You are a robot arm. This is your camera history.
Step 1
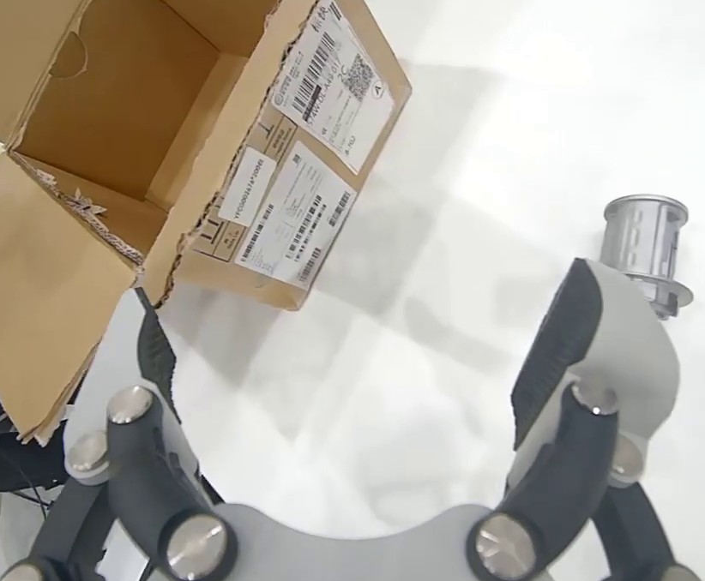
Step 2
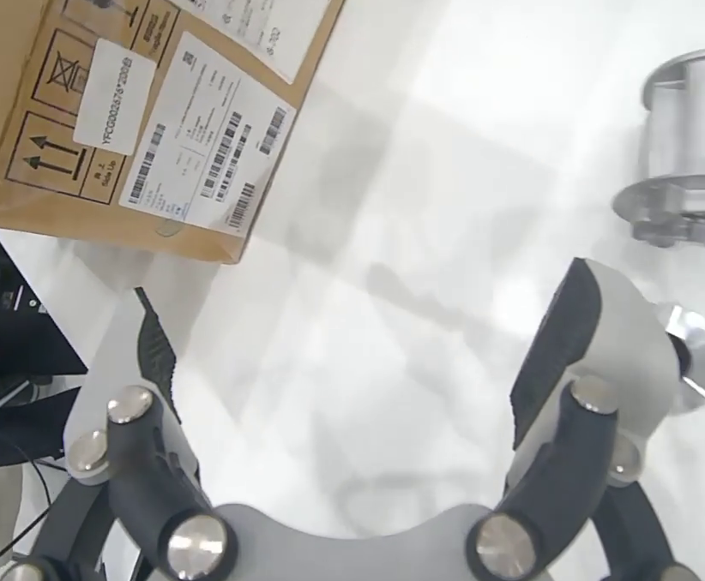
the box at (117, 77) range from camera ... 19.2 cm
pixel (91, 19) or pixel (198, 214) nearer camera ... pixel (91, 19)
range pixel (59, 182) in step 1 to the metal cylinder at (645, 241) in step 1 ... 46.0 cm
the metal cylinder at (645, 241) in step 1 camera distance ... 22.0 cm
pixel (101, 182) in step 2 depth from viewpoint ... 21.1 cm
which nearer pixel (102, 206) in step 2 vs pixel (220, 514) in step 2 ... pixel (220, 514) in step 2
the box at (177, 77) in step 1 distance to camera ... 47.1 cm
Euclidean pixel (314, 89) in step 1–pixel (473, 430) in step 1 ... 26.4 cm
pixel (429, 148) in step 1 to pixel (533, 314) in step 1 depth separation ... 6.2 cm
